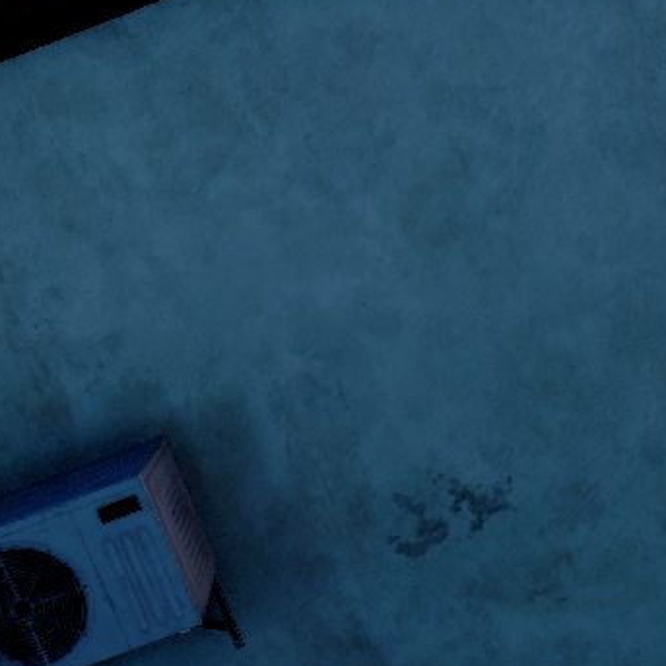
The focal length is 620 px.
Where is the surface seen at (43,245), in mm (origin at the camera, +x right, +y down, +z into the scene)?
(-1066, -326, 2232)

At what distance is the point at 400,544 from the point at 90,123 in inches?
77.7

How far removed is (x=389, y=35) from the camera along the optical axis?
216 cm

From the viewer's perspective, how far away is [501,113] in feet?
7.31

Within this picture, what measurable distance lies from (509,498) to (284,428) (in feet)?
3.02

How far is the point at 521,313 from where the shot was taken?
236 cm

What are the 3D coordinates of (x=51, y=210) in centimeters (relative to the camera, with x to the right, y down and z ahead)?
(-103, -45, 221)

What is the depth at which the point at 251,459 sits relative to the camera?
7.92 ft

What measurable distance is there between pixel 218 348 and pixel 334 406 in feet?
1.62

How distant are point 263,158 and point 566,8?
1211 mm

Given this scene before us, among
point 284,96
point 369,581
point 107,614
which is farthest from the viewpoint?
point 369,581

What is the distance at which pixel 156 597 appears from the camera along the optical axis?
6.70ft

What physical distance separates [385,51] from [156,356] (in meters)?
1.40

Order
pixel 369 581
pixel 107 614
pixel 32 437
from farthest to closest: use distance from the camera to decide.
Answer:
pixel 369 581 → pixel 32 437 → pixel 107 614

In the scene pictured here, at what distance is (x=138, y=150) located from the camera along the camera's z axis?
2188mm

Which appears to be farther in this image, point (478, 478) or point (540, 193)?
point (478, 478)

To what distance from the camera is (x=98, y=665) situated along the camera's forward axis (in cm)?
254

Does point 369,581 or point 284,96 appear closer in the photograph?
point 284,96

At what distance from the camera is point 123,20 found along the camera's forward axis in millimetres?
2104

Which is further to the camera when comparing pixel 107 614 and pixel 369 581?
pixel 369 581

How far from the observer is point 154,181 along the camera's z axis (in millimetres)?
2210

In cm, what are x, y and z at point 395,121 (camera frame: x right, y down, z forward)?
(22, -77, 221)

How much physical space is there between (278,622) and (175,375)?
42.0 inches
